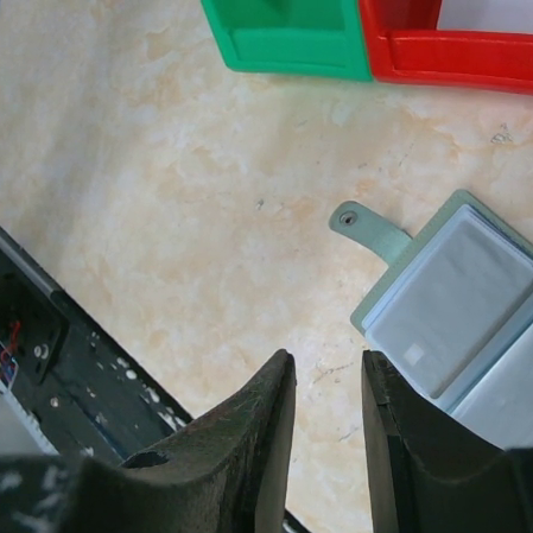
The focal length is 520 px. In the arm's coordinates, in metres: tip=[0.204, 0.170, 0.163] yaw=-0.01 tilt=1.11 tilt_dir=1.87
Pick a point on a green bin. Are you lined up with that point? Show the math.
Green bin: pixel (281, 36)
Spot straight below the gripper: (471, 364)
Error right in the image ~ -0.099 m
Error up in the image ~ 0.199 m
Image right, in the arm's axes = (cos(yaw), sin(yaw)) = (cos(-0.01), sin(-0.01)) = (1.000, -0.010)
Image up, in the arm's axes = (-sin(yaw), cos(yaw)) = (0.010, 1.000)
Move = error right * image right + error up * image up = -0.099 * (1.000, -0.010) + 0.199 * (0.010, 1.000) = (-0.097, 0.200) m
Target = tip + move = (0.204, 0.170) + (-0.097, 0.200) = (0.107, 0.370) m
Length of the move = sqrt((-0.097)**2 + 0.200**2) = 0.222 m
Lined up (within 0.02 m)? 0.222 >= 0.02, so no
